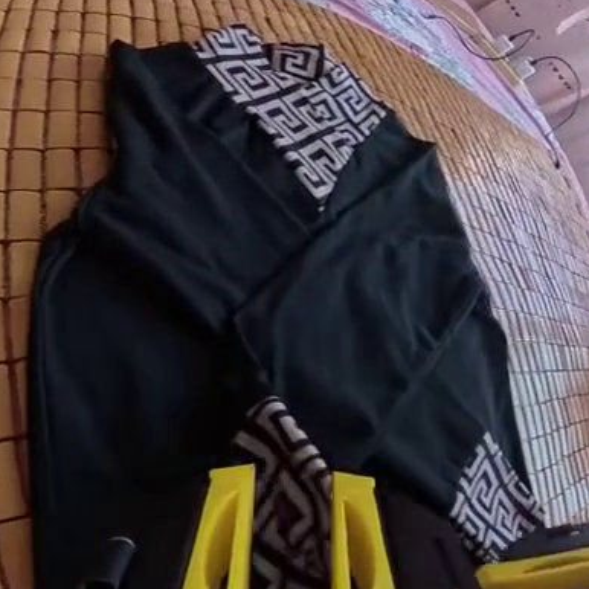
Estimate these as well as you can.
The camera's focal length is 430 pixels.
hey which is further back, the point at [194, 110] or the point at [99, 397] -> point at [194, 110]
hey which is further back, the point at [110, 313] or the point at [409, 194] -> point at [409, 194]
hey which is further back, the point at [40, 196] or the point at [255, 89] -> point at [255, 89]
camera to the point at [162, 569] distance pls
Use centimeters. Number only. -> 7.1
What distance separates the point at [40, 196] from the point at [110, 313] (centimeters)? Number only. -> 9.7
